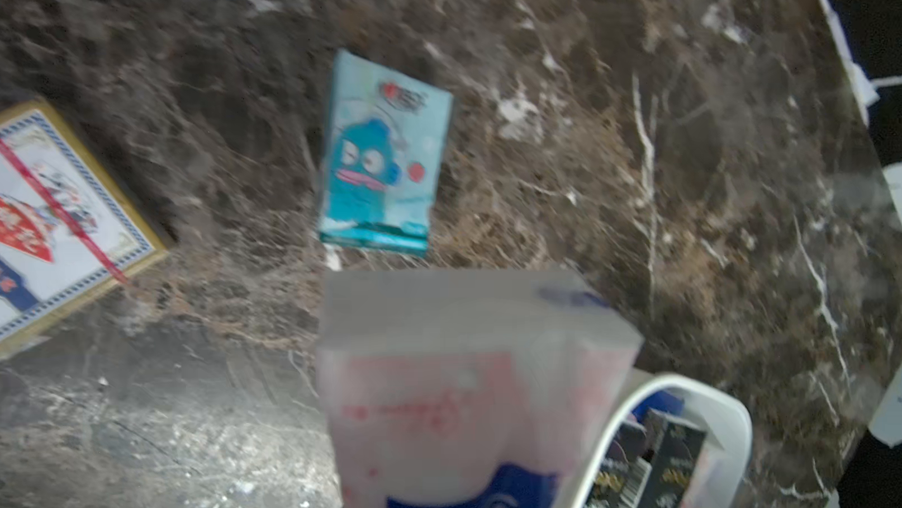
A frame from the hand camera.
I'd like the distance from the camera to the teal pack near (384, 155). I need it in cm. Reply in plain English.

From the viewpoint of this photo, the teal pack near (384, 155) is 16.5 cm away.

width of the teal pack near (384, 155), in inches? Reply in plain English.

The teal pack near (384, 155) has a width of 2.1 in.

